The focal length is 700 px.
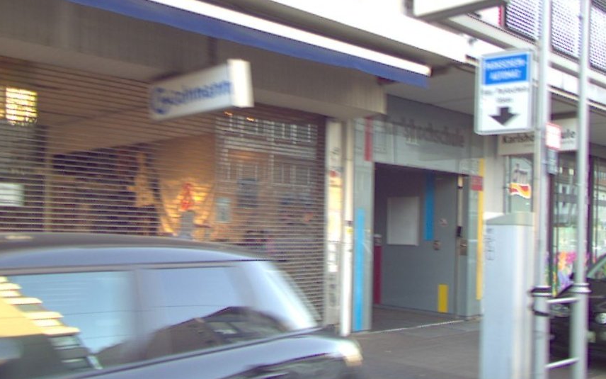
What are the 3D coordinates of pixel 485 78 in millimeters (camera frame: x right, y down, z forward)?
(1674, -995, 7126)

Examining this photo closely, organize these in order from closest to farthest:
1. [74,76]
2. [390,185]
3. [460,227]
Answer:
[74,76]
[460,227]
[390,185]

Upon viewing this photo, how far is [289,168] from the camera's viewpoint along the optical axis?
33.4 ft

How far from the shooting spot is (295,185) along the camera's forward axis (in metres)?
9.16

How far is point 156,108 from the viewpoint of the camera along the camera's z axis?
712 centimetres

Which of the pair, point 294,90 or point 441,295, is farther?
point 441,295

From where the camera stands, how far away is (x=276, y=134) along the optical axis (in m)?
10.4

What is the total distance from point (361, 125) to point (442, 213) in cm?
342

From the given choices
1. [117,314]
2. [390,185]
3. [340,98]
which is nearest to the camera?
[117,314]

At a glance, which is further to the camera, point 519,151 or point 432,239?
point 519,151

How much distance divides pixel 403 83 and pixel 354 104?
4.64 feet

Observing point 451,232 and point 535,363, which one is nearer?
point 535,363

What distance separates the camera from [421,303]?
13175 mm

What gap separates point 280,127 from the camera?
1036 cm

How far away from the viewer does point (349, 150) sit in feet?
33.0

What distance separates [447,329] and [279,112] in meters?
4.32

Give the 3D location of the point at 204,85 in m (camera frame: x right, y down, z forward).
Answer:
(-0.94, -0.94, 6.64)

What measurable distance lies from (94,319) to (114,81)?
15.1 feet

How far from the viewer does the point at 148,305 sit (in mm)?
3692

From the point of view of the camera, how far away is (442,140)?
39.1ft

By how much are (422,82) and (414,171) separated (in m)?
3.27

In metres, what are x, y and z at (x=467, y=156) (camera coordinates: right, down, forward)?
(2.68, -0.51, 12.51)

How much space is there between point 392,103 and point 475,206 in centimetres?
289
